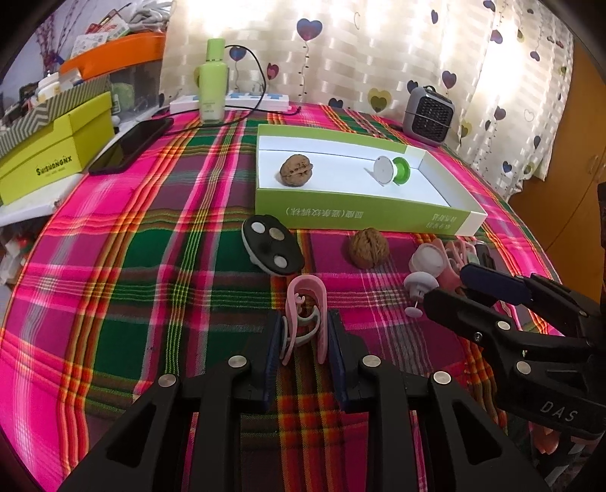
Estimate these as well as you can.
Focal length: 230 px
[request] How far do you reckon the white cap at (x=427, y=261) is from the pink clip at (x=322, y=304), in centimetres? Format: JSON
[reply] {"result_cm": 9.2}
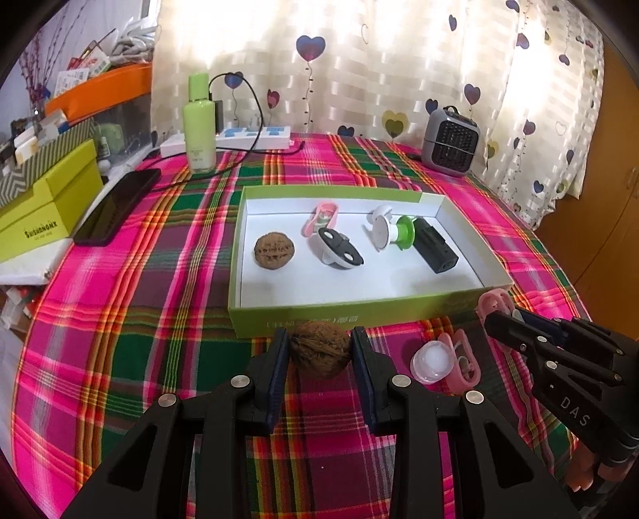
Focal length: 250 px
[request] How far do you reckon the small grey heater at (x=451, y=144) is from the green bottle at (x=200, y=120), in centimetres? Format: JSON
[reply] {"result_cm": 43.8}
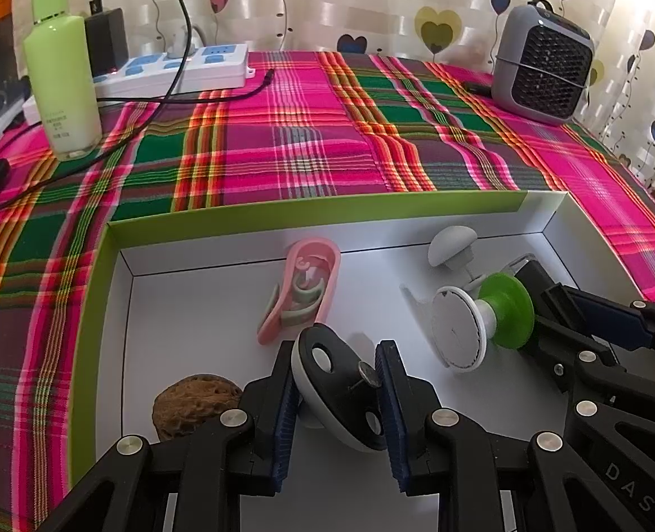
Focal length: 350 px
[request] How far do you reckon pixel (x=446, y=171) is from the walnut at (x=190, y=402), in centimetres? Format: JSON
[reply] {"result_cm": 20.7}
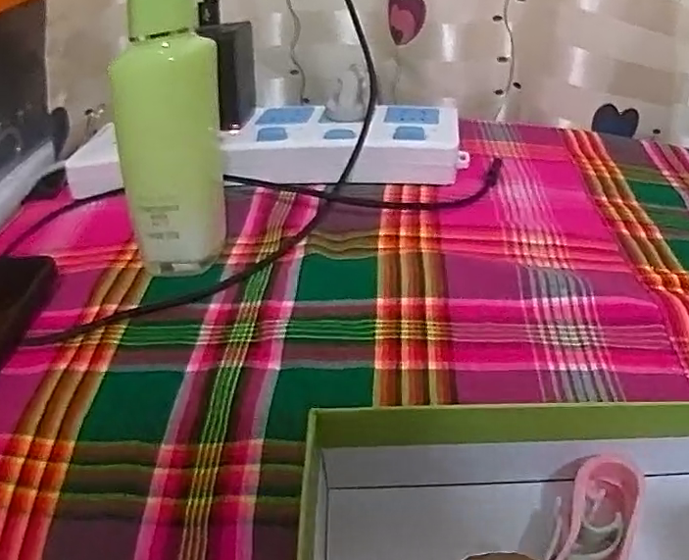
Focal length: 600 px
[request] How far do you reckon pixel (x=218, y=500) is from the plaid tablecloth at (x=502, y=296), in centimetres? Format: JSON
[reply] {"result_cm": 14.7}
